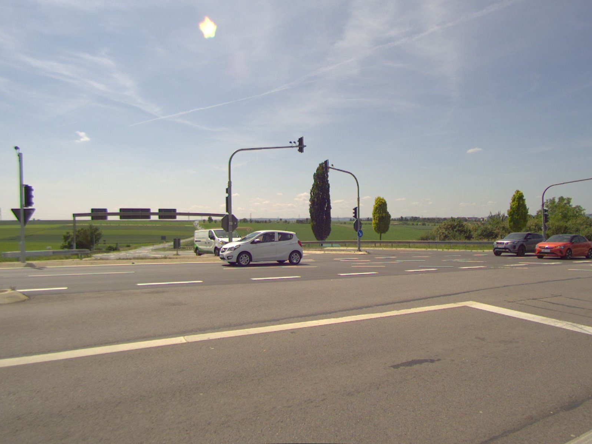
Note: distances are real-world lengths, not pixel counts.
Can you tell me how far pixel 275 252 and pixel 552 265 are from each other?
11.5 m

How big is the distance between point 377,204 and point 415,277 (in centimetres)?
3348

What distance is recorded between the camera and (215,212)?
68563 mm

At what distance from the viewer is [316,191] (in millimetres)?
50201

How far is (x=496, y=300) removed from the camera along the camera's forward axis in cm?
726

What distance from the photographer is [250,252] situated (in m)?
15.3

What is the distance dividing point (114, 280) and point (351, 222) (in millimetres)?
20697

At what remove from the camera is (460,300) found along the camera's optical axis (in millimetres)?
7254

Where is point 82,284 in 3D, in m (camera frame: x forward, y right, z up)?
(8.62, -4.96, -1.40)

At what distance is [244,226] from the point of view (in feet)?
194

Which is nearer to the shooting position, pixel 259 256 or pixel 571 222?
pixel 259 256

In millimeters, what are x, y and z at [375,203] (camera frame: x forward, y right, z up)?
(43363, 9545, 2153)

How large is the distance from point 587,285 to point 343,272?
6.53 metres

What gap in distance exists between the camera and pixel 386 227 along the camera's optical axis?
144ft

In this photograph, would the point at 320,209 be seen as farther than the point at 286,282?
Yes

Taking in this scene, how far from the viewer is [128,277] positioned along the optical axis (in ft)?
33.0

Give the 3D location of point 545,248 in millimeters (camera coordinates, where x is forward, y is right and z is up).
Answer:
(21898, 15331, -1552)

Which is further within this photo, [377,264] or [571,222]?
[571,222]

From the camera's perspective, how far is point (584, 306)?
6.88 metres

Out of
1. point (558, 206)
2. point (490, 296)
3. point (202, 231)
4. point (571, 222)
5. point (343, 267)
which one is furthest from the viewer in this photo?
point (558, 206)

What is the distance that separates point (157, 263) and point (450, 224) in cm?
4516

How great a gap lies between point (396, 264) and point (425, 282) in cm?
506

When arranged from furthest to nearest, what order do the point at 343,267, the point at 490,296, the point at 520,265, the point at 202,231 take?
1. the point at 202,231
2. the point at 520,265
3. the point at 343,267
4. the point at 490,296
